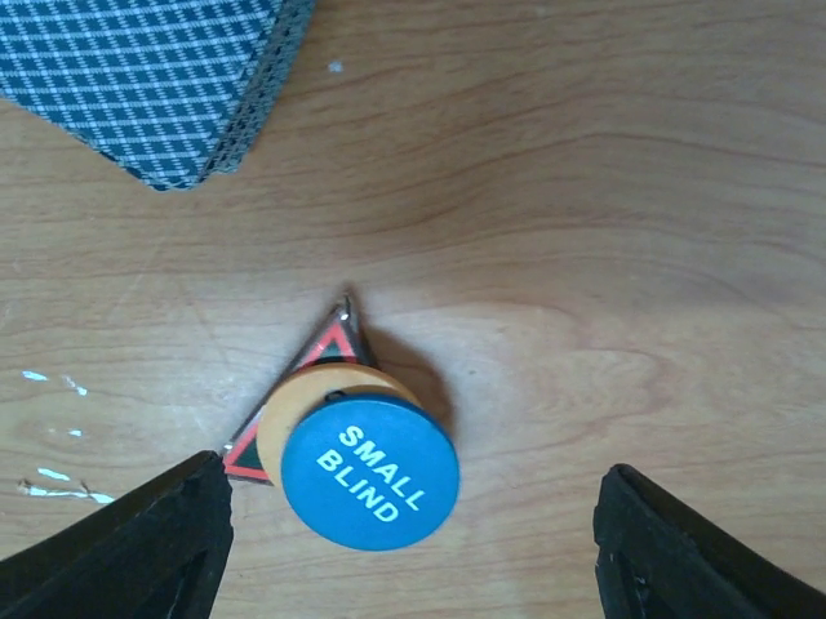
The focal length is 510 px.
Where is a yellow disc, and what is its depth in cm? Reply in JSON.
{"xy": [305, 390], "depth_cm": 13.3}
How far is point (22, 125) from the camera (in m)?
0.13
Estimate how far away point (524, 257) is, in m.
0.13
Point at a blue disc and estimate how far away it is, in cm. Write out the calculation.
Position in the image: (368, 463)
Edges: (282, 471), (458, 471)
Size in pixels = 458 - 282 = 176 px
Actual size ~ 4.7 cm
Depth = focal length * actual size / size in pixels = 510 * 4.7 / 176 = 13.6 cm
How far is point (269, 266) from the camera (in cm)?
13.7
